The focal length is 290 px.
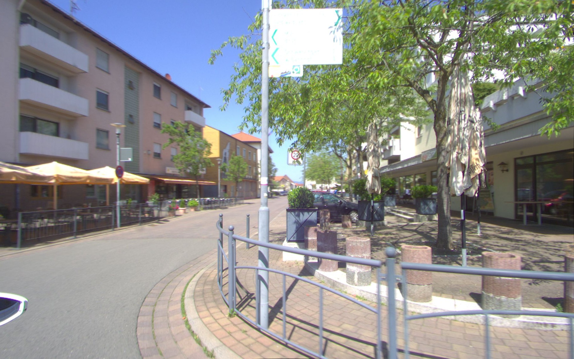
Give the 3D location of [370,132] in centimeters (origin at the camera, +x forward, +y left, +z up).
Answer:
(844, -238, 144)

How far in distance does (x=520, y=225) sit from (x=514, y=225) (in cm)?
39

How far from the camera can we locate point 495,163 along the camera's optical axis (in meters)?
13.1

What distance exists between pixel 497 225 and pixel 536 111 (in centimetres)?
429

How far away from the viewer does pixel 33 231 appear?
37.5 feet

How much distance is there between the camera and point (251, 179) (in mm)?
55986

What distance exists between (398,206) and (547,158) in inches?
398

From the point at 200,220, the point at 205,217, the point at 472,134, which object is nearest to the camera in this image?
the point at 472,134

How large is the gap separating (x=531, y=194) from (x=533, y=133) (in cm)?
569

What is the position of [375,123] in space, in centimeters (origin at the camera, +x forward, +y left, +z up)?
(831, -251, 167)

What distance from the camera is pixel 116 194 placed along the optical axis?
2304 cm

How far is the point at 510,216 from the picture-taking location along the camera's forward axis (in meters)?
12.2

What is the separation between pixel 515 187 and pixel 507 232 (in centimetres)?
446

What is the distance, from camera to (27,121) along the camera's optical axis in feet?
56.7

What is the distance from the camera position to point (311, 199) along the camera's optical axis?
635cm

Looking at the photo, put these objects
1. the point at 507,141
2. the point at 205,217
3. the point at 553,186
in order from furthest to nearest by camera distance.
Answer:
1. the point at 205,217
2. the point at 553,186
3. the point at 507,141

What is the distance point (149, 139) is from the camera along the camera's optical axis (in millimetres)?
27032

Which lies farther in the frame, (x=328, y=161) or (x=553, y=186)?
(x=328, y=161)

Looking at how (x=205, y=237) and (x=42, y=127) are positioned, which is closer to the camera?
(x=205, y=237)

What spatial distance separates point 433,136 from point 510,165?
8.24 metres

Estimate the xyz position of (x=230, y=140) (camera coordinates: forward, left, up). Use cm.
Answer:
(4730, 910, 689)

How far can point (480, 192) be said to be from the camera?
4982mm

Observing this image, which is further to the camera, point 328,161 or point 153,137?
point 328,161
